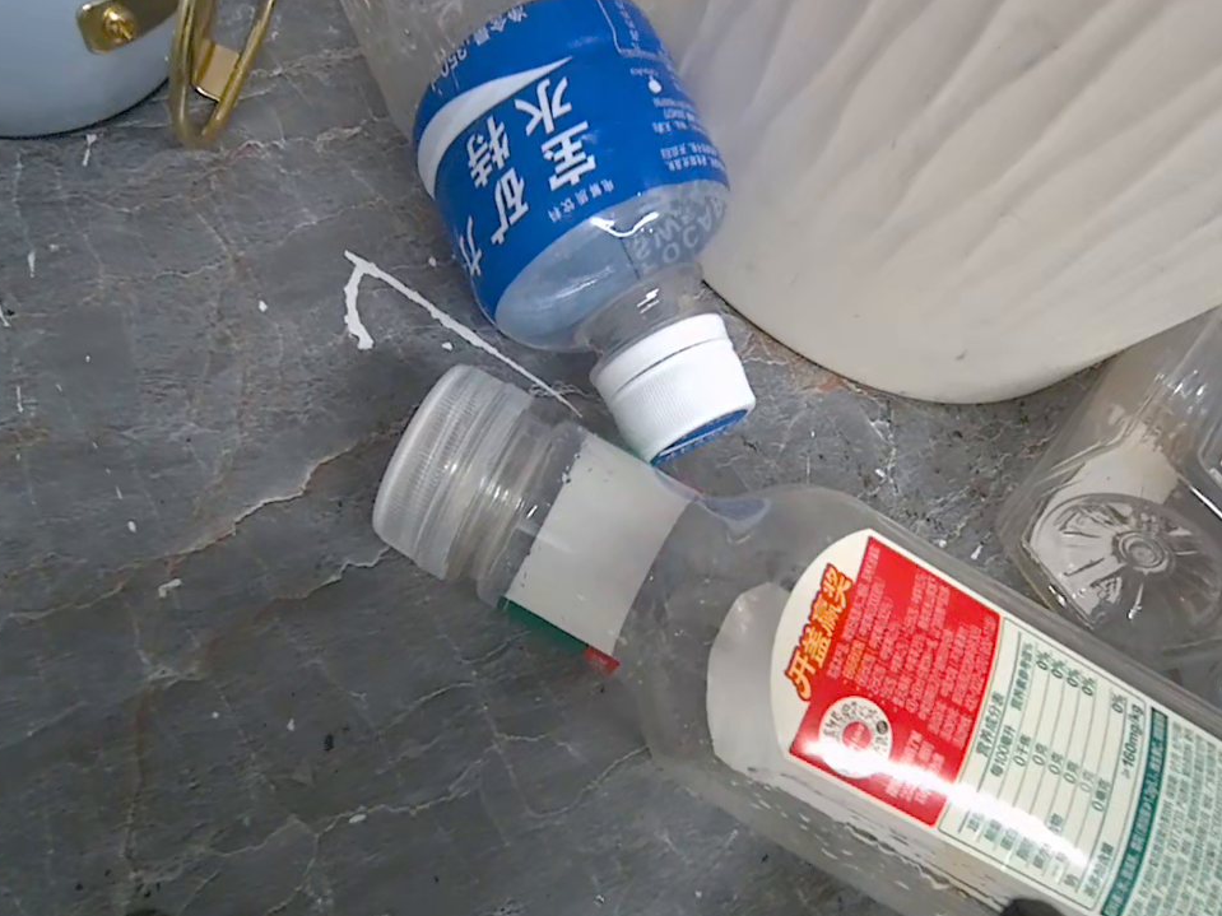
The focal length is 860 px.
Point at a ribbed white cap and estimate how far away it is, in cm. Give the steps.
Position in the image: (673, 386)
Edge pixels: (614, 417), (737, 355)
Size in pixels = sqrt((737 - 614)^2 + (417 - 355)^2) = 138 px
Real size: about 2.9 cm
Distance = focal length * real size / size in pixels = 860 * 2.9 / 138 = 18.1 cm
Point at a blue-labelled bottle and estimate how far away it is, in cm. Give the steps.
Position in the image: (571, 170)
Edge pixels: (417, 162), (658, 38)
Size in pixels = sqrt((658 - 417)^2 + (162 - 38)^2) = 271 px
Real size: about 5.7 cm
Distance = focal length * real size / size in pixels = 860 * 5.7 / 271 = 18.1 cm
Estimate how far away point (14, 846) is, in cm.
15.6
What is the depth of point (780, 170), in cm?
20.2
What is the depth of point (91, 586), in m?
0.17
